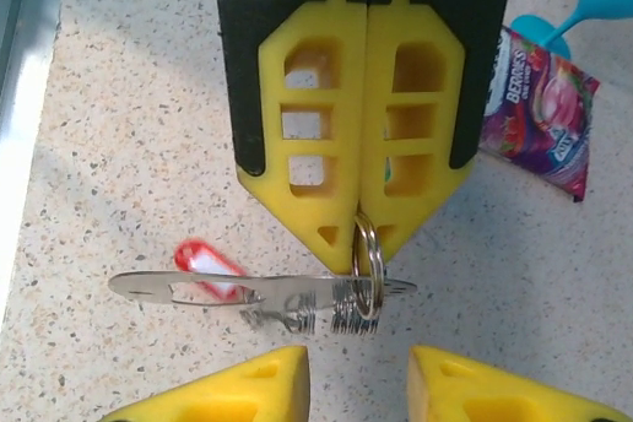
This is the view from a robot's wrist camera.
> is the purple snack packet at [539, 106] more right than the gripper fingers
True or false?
true
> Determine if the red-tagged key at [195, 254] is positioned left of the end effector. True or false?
true
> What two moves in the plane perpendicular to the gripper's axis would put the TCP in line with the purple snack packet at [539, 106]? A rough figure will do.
Go 15 cm to the right and 4 cm down.
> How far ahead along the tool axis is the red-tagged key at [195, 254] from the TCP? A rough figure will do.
Something like 18 cm.
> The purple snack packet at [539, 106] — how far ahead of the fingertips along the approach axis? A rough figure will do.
About 32 cm along the axis.
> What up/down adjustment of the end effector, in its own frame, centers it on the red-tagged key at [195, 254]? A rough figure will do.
The gripper's vertical error to the red-tagged key at [195, 254], expressed in its own frame, is 9 cm down.
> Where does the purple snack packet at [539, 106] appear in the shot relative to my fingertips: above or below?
In the shot, the purple snack packet at [539, 106] is above the fingertips.
